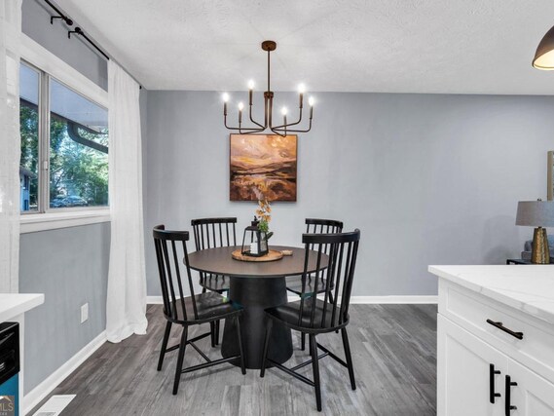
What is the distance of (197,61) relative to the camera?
2.85m

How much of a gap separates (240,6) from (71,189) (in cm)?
180

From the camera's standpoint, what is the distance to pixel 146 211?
3.57m

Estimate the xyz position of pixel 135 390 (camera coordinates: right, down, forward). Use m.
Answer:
(-0.90, 1.15, 1.93)

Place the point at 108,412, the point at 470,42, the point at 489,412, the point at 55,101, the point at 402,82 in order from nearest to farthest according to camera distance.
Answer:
the point at 489,412 < the point at 108,412 < the point at 55,101 < the point at 470,42 < the point at 402,82

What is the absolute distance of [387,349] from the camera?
8.50 feet

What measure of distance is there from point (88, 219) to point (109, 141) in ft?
2.26

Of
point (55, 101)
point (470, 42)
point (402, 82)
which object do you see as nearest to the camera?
point (55, 101)

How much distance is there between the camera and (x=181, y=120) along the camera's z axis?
3.59 metres

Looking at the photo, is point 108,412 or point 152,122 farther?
point 152,122

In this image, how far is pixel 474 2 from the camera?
205 centimetres

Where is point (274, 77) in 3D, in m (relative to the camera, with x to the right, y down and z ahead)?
(-0.03, -1.35, 3.22)

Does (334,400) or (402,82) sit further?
(402,82)

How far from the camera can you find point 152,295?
358cm

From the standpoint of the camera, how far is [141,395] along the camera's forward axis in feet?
6.19

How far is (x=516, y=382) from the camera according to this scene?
973 mm

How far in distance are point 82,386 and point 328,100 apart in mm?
3500

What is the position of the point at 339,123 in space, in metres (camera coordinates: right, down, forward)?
(0.73, -1.00, 3.70)

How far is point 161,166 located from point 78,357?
6.88ft

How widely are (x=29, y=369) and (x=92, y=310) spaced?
0.70m

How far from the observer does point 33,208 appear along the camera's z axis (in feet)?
6.36

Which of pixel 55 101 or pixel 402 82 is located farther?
pixel 402 82

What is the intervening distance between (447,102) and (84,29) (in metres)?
3.78
